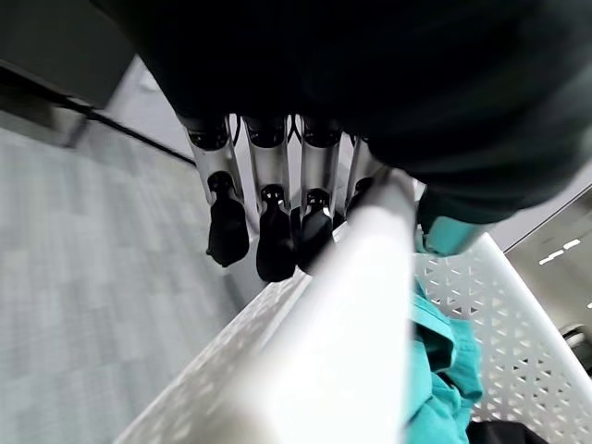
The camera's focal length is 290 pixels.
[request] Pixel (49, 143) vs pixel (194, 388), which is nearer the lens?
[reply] Pixel (194, 388)
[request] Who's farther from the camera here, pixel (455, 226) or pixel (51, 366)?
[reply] Pixel (51, 366)
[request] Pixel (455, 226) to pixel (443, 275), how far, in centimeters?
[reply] 16.2cm
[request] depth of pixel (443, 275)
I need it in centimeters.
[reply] 22.9cm
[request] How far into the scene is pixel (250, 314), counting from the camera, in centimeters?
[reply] 14.4cm
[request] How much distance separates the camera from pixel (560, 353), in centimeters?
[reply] 21.2cm
